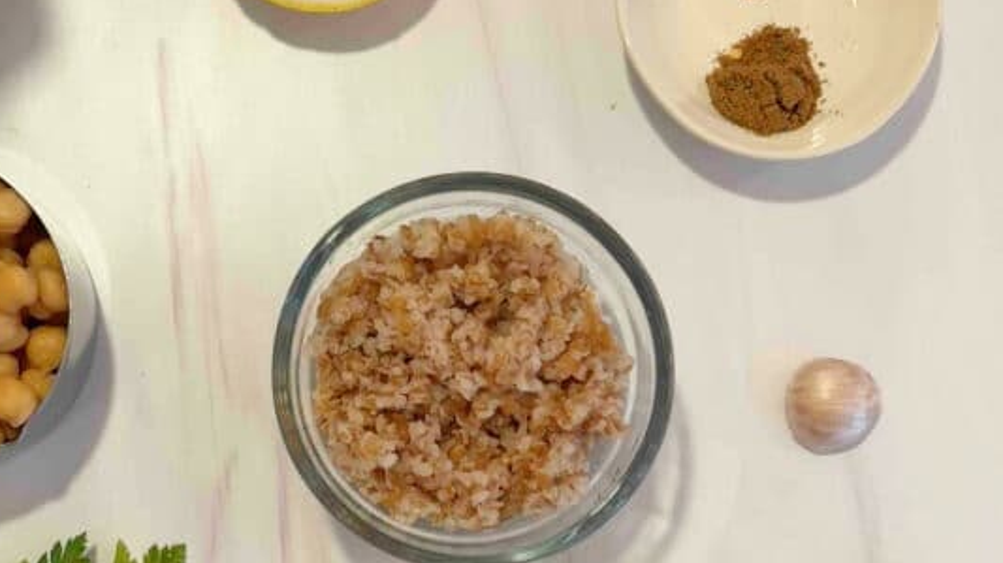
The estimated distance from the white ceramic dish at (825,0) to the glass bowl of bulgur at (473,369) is 14 cm.
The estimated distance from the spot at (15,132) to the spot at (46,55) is 2 cm.
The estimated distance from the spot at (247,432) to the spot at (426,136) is 9 cm.
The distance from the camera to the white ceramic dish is 52 cm.
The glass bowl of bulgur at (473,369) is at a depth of 47 cm.
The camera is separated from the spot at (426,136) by 52 cm.
